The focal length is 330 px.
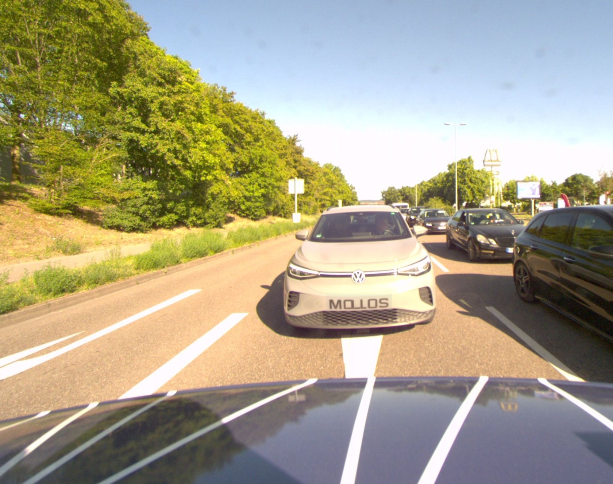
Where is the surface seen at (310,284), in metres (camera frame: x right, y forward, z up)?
(0.08, 3.77, -0.46)

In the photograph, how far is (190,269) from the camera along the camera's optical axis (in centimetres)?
1086

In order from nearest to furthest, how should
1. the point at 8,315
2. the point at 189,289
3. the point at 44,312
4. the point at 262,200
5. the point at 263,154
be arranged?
1. the point at 8,315
2. the point at 44,312
3. the point at 189,289
4. the point at 263,154
5. the point at 262,200

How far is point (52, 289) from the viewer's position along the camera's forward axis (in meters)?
6.84

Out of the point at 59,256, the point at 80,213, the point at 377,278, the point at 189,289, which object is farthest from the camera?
the point at 80,213

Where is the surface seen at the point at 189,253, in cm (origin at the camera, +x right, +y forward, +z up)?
(-338, 1108, -30)

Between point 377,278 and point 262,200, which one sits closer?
point 377,278

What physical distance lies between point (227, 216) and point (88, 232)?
9.95 metres

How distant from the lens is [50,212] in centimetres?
1529

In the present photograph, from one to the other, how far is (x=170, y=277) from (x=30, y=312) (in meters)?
3.45

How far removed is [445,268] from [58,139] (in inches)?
673

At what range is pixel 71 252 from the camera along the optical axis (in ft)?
40.8

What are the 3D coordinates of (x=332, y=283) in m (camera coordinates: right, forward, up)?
(0.33, 3.73, -0.46)

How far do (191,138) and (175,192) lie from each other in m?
3.50

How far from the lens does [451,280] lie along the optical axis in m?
7.11

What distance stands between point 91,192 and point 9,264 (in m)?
8.11

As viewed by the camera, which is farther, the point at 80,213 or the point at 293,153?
the point at 293,153

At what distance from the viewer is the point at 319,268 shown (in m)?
4.05

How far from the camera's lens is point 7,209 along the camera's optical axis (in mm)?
14568

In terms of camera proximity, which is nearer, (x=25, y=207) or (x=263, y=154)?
(x=25, y=207)

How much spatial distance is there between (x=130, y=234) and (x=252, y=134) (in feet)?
59.7

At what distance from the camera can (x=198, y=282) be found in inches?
360

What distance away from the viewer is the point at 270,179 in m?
31.3
